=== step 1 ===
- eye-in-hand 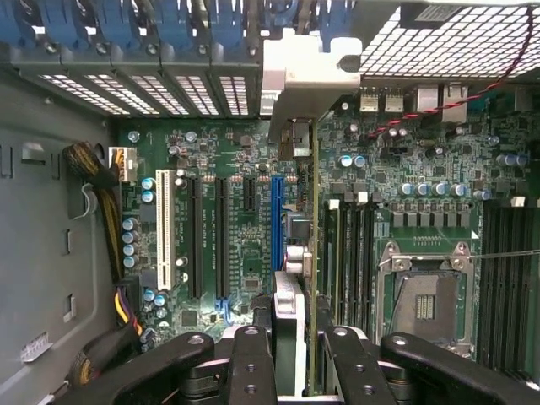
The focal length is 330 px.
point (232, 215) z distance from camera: 24.7 centimeters
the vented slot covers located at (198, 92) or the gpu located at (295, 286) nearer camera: the gpu
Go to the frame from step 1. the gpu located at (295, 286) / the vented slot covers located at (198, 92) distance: 11.1 centimeters
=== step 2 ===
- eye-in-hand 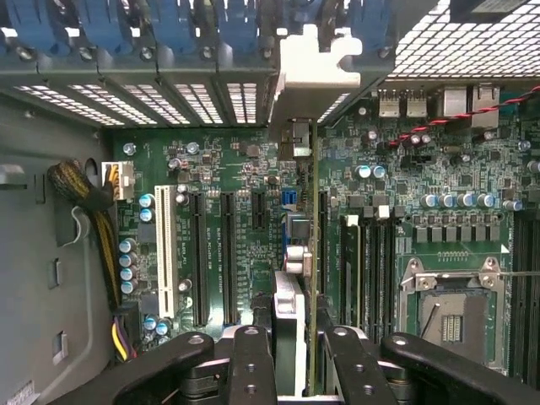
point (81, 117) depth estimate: 17.7 centimeters
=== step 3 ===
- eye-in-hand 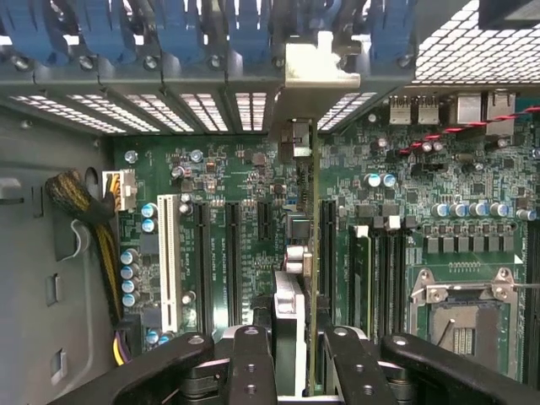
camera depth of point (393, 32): 9.4 centimeters
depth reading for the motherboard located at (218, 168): 21.4 centimeters
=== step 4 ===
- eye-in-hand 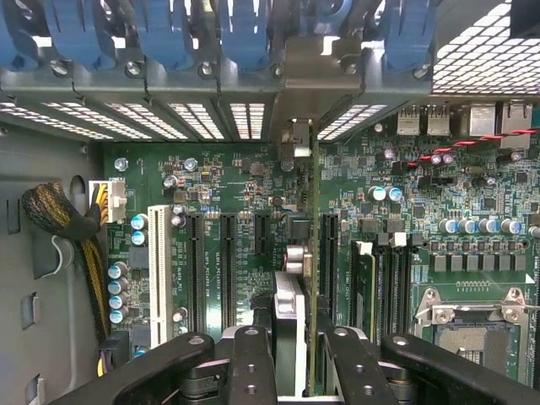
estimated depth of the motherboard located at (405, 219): 20.7 centimeters
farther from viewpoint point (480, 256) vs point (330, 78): point (480, 256)
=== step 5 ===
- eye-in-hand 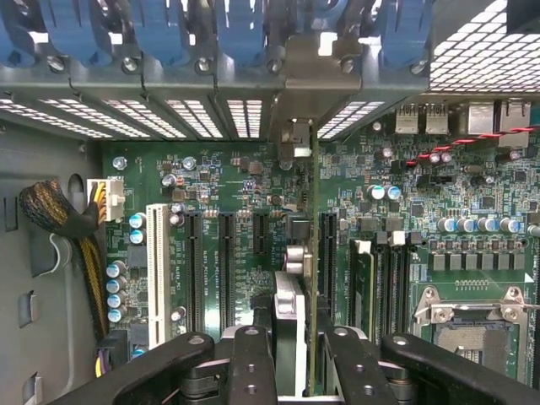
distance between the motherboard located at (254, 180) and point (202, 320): 9.2 centimeters
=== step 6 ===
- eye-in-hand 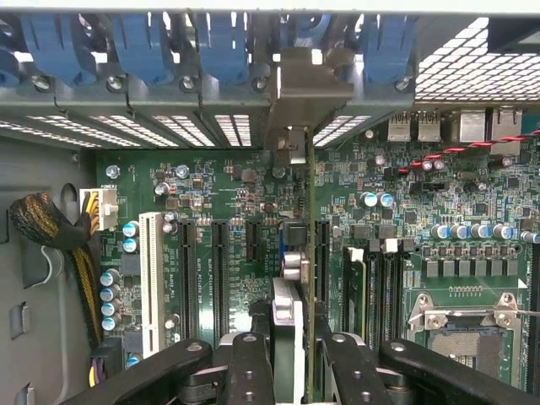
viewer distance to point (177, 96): 9.3 centimeters
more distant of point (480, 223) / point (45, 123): point (480, 223)
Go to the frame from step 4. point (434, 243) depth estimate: 20.8 centimeters
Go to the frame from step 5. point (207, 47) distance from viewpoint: 9.0 centimeters
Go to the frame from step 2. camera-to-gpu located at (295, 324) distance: 12.4 centimeters
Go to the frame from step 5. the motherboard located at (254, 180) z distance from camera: 20.2 centimeters
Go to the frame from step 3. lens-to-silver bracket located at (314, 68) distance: 10.3 centimeters
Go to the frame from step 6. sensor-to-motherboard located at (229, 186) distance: 20.2 centimeters
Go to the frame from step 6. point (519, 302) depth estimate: 21.3 centimeters
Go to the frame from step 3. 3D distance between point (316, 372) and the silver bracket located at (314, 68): 10.4 centimeters
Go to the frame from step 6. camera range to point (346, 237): 20.6 centimeters
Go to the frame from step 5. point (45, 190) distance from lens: 13.5 centimeters
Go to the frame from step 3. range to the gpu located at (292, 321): 12.3 centimeters
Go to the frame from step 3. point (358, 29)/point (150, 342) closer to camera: point (358, 29)
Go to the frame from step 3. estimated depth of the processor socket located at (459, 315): 22.3 centimeters
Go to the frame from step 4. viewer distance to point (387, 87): 9.6 centimeters
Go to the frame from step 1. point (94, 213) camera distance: 21.9 centimeters
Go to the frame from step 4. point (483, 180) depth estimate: 20.1 centimeters
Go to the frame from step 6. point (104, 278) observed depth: 19.6 centimeters
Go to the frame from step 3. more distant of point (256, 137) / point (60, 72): point (256, 137)
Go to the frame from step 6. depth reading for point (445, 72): 12.7 centimeters
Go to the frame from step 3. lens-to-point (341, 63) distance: 10.6 centimeters
